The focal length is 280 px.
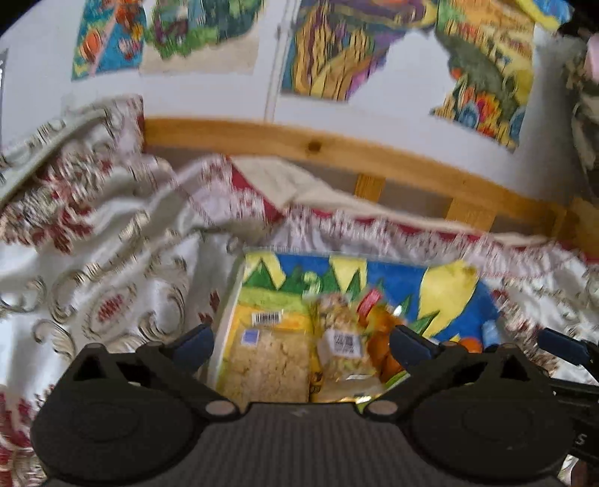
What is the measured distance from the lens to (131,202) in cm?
30.5

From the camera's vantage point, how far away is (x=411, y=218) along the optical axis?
16.73 inches

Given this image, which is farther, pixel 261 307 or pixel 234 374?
pixel 261 307

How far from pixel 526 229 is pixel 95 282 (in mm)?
779

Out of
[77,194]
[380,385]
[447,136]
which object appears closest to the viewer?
[380,385]

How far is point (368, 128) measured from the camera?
470mm

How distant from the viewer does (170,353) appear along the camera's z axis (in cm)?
9.2

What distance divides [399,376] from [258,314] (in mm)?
170

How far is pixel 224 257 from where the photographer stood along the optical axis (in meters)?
0.371

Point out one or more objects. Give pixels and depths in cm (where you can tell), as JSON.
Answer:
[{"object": "orange candy bag", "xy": [385, 333]}, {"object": "pale rice-cake pack", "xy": [268, 365], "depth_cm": 23.8}, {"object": "clear nut pack", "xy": [343, 337]}, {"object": "white bedspread", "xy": [112, 270], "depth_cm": 27.4}, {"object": "wooden bed rail", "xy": [337, 149], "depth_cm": 43.4}]

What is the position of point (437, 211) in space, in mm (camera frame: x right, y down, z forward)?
(255, -93, 476)

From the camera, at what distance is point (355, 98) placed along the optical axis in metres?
0.442

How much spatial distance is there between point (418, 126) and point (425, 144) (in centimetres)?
3.8

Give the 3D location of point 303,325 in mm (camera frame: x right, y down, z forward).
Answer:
(1, 74, 313)

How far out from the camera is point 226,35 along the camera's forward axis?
381 mm

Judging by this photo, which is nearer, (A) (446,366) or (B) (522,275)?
(A) (446,366)

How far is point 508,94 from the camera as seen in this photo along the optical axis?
38.9 cm

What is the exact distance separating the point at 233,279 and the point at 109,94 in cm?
53.1
